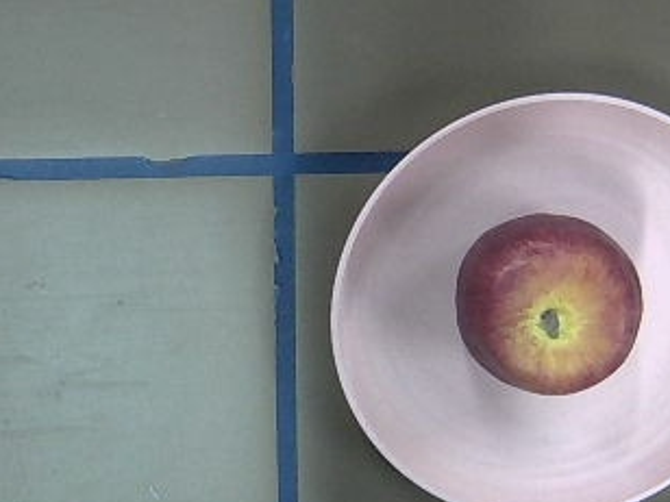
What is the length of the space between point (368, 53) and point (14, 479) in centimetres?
26.8

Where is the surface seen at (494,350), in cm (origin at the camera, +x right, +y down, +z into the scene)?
(6.5, 4.1, 42.1)

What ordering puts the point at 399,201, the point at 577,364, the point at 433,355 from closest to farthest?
the point at 577,364
the point at 399,201
the point at 433,355

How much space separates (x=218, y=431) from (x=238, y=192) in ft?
0.388

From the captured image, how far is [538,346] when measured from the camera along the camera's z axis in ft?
1.366

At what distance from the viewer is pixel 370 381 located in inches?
18.80

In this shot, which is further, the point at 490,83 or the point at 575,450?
the point at 575,450

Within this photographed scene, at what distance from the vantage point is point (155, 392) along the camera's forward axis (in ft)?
1.596

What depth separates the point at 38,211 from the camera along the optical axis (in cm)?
46.5

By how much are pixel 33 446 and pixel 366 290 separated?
181 millimetres

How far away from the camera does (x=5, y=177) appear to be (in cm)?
46.1

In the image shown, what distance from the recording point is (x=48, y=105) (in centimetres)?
45.6

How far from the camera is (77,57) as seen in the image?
1.485ft

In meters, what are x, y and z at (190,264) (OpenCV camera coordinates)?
(-0.068, 0.006, 0.475)

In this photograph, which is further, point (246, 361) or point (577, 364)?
point (246, 361)

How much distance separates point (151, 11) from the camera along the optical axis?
451 mm

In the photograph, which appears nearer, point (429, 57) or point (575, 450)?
point (429, 57)

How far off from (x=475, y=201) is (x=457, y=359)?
0.250 ft

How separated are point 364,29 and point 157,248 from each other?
0.450 ft

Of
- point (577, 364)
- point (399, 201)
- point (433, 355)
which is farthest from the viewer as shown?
point (433, 355)

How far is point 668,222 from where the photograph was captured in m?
0.475

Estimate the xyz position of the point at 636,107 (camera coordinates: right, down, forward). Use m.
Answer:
(0.126, -0.060, 0.440)

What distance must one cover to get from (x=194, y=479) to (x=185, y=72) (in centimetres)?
19.7
